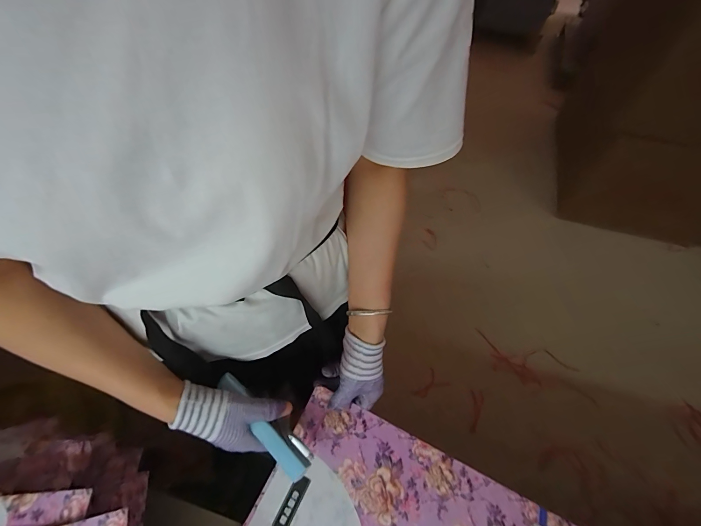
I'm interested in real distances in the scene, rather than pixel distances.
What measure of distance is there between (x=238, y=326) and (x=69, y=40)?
0.948 feet

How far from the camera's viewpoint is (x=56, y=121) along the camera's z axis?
0.147 m

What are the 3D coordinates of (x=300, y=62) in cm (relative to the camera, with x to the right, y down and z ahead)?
(-2.7, -10.7, 17.8)

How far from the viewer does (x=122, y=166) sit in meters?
0.173

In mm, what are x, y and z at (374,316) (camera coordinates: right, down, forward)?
(30, 65, 411)

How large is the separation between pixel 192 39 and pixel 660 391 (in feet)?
6.086

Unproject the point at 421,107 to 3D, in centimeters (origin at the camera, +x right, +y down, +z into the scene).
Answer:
(5.5, -12.1, 26.0)

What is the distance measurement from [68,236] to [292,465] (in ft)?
1.044

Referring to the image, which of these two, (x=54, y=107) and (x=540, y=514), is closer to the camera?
(x=54, y=107)

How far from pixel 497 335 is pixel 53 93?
1.474 meters

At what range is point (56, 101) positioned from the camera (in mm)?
142

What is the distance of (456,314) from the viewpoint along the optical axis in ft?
4.656

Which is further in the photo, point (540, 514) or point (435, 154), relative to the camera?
point (540, 514)

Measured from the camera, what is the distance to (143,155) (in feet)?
0.565

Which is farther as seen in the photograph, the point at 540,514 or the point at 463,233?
the point at 463,233

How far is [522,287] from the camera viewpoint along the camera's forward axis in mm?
1841

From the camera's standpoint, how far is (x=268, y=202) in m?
0.218

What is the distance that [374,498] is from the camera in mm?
409

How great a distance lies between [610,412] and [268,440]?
132.9 centimetres

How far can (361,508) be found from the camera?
0.405 meters

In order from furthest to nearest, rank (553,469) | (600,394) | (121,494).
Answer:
(600,394) > (553,469) > (121,494)

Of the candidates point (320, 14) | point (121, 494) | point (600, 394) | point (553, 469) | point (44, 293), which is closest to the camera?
point (320, 14)

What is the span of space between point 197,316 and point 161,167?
0.197m
